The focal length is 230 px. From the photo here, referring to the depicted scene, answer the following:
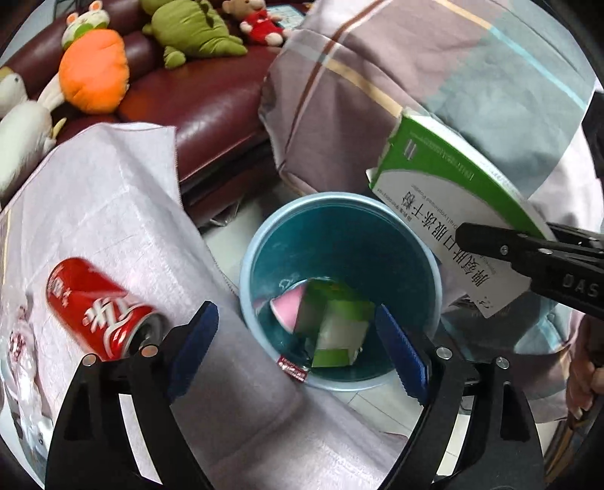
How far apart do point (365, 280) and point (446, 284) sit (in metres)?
0.165

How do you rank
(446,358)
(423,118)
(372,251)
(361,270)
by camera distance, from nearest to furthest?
1. (446,358)
2. (423,118)
3. (372,251)
4. (361,270)

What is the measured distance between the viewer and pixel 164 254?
0.550 ft

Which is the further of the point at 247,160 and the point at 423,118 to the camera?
the point at 247,160

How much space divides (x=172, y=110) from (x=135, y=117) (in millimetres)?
108

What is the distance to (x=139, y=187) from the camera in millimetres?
207

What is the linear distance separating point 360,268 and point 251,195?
52.6 cm

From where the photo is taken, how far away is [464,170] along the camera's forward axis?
103mm

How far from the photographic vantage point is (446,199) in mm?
119

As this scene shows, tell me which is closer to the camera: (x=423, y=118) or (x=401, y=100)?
(x=423, y=118)

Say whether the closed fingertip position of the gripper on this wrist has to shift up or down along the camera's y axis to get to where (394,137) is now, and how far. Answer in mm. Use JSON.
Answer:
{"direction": "up", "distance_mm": 106}

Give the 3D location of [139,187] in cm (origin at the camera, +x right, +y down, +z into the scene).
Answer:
(-16.9, -6.2, 20.6)

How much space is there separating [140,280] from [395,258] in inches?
12.36

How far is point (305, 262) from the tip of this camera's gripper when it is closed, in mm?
242

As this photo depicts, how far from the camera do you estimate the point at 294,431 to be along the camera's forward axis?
0.117 m

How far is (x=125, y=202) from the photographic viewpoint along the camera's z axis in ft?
0.606

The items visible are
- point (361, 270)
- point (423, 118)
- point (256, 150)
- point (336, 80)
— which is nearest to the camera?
point (423, 118)

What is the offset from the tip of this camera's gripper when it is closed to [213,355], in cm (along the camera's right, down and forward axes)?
(-5.5, 3.9, 0.5)

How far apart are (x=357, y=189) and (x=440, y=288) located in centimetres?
17.6

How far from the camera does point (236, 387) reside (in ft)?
0.418

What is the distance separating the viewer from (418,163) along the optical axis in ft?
0.411

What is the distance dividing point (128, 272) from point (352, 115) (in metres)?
0.295

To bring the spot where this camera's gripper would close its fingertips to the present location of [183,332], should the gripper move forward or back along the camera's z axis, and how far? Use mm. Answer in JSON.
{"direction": "back", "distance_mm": 50}

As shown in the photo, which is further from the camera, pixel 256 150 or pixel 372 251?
pixel 256 150

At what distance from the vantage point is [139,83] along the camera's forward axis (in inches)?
18.31

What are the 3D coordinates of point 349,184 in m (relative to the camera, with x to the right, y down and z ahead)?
(0.078, -0.088, 0.322)

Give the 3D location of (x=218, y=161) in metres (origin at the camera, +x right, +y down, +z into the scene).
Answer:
(-0.160, -0.174, 0.443)
